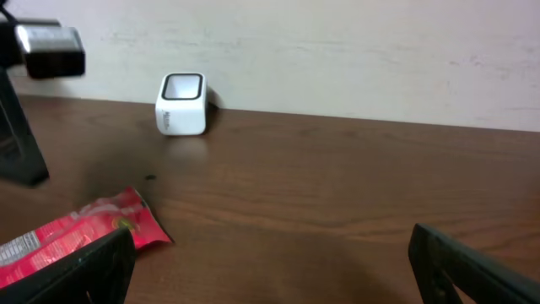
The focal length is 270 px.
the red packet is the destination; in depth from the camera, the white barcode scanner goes closer
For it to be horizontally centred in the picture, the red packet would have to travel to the right.
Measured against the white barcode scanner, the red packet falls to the left in the image.
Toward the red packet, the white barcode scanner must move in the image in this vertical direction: down.
